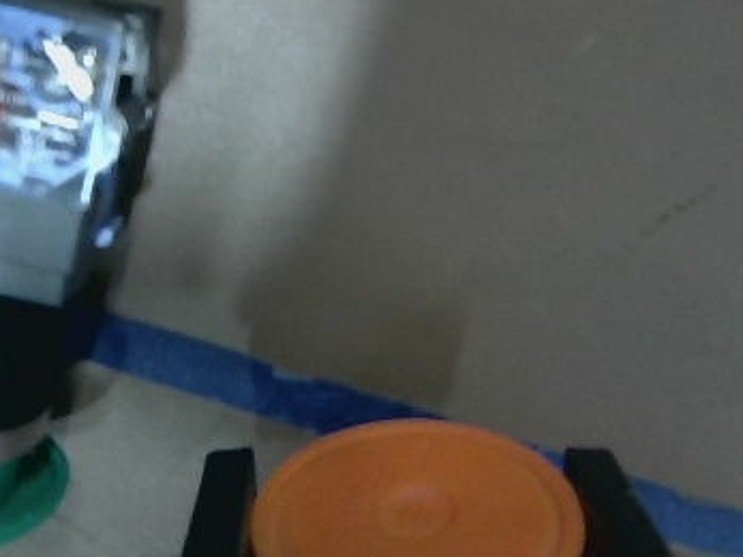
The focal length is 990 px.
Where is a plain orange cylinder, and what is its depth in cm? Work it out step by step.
Position in the image: (412, 540)
Endpoints: (251, 539), (583, 539)
Apparent span = 583 - 251 = 332 px
Physical span: about 4.2 cm
Depth = focal length * physical span / apparent span = 990 * 4.2 / 332 = 12.5 cm
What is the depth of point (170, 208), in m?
0.162
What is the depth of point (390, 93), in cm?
15.7
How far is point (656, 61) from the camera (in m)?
0.155
